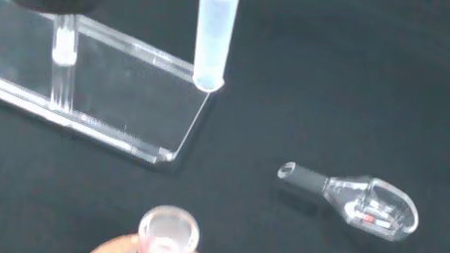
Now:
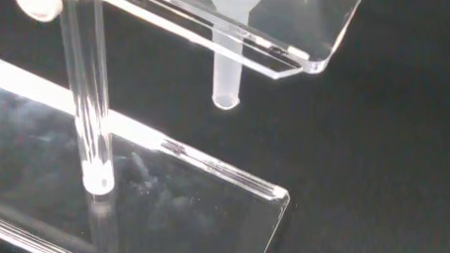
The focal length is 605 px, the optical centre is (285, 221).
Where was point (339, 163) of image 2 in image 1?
[251, 63]
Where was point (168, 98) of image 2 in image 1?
[113, 9]
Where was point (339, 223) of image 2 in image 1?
[253, 101]
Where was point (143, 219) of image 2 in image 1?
[99, 86]
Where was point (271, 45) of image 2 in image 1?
out of view
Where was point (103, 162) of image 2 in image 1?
[69, 34]
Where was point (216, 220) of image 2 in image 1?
[157, 92]
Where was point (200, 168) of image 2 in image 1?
[142, 57]
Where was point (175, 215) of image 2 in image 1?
[124, 86]
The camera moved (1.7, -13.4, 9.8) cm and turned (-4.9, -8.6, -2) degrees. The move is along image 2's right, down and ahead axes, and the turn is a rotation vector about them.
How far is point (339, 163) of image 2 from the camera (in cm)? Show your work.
In image 1: (251, 63)
Lens distortion: small
Without the rotation = (251, 63) rotated by (4.9, 8.6, 2) degrees = (349, 6)
Shift in y = 6 - 163 = -157 px
Pixels from centre = 6 - 221 = -215 px
Depth = (focal length * move down - pixels from centre * move ahead) / shift = (605 * (-13.4) - (-215) * 9.8) / (-157) = (-8107 - (-2107)) / (-157) = -6000 / (-157) = 38.2 cm
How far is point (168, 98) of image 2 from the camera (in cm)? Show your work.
In image 1: (113, 9)
Lens distortion: small
Without the rotation = (113, 9) rotated by (4.9, 8.6, 2) degrees = (212, -48)
Shift in y = -48 - 98 = -146 px
Pixels from centre = -48 - 221 = -269 px
Depth = (focal length * move down - pixels from centre * move ahead) / shift = (605 * (-13.4) - (-269) * 9.8) / (-146) = (-8107 - (-2636.2)) / (-146) = -5470.8 / (-146) = 37.5 cm
